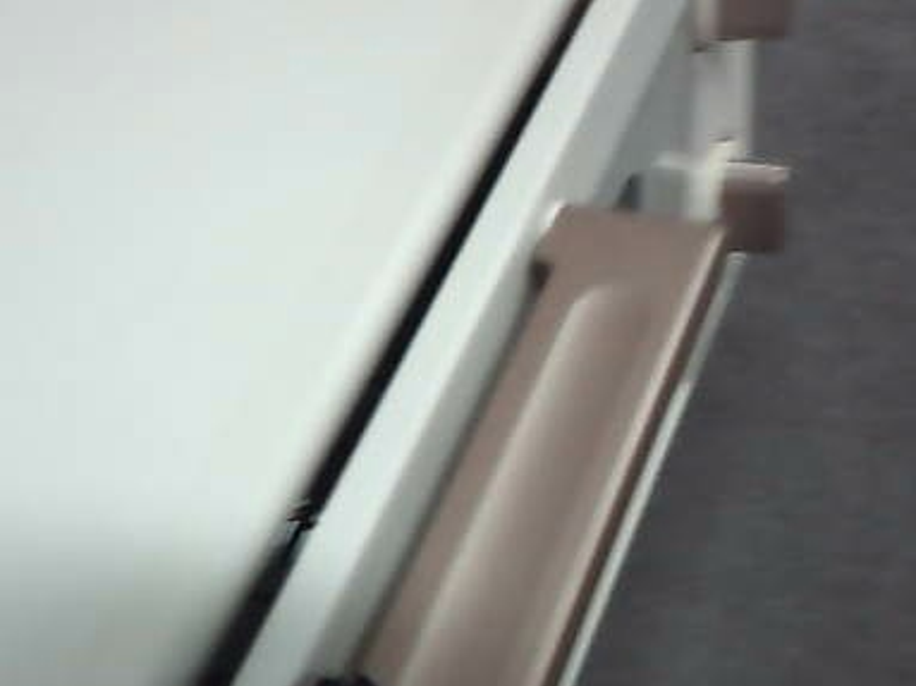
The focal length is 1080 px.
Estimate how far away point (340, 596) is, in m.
0.135
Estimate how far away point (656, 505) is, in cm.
34.1
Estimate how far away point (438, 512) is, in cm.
14.6
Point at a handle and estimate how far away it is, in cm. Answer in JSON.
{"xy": [472, 639], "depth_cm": 13.6}
